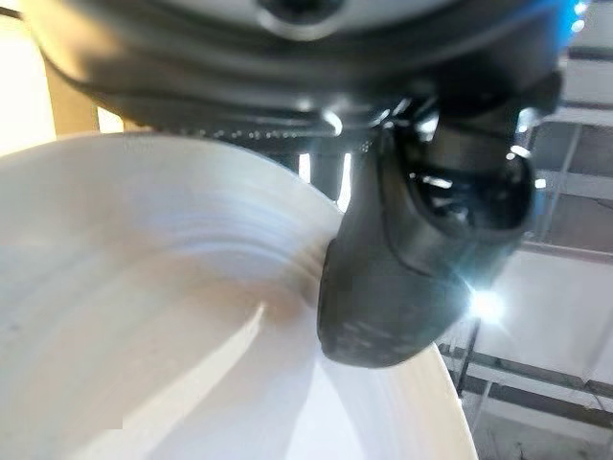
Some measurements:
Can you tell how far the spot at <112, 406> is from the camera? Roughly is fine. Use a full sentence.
Along the camera's viewing axis, the spot at <112, 406> is 9 cm out.
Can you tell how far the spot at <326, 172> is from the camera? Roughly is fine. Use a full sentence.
Along the camera's viewing axis, the spot at <326, 172> is 10 cm out.
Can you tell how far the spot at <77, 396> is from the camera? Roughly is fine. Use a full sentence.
Along the camera's viewing axis, the spot at <77, 396> is 8 cm out.
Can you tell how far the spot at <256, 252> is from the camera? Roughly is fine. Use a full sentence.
Along the camera's viewing axis, the spot at <256, 252> is 10 cm out.
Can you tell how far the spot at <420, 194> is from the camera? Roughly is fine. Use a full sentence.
Along the camera's viewing axis, the spot at <420, 194> is 6 cm out.
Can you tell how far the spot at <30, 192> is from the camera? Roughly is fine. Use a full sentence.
Along the camera's viewing axis, the spot at <30, 192> is 7 cm out.
